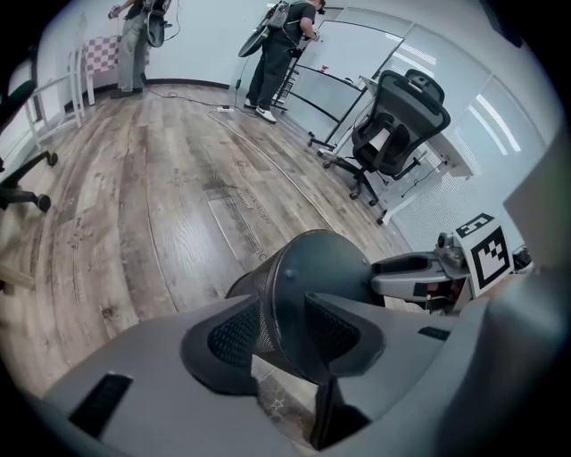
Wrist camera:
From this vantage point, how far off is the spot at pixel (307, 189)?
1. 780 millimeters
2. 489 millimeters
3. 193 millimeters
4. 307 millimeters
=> 1
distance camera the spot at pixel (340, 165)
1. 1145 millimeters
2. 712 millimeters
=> 1
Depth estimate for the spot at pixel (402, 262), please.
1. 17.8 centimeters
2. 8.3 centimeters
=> 1
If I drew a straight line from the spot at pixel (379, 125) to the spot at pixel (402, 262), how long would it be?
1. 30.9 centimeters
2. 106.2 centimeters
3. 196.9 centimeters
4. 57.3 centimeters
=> 2
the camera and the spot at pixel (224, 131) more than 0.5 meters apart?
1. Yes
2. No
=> 1
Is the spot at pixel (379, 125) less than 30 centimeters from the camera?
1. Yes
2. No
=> 2
